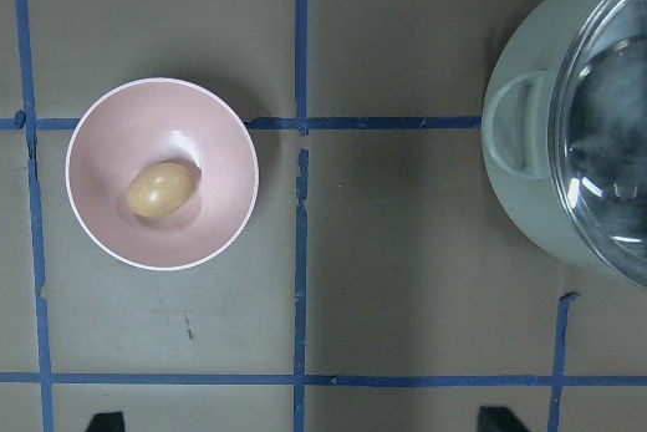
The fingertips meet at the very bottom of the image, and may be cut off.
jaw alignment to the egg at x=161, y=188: 88 millimetres left and 49 millimetres up.
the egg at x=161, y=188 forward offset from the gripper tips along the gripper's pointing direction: 320 millimetres.
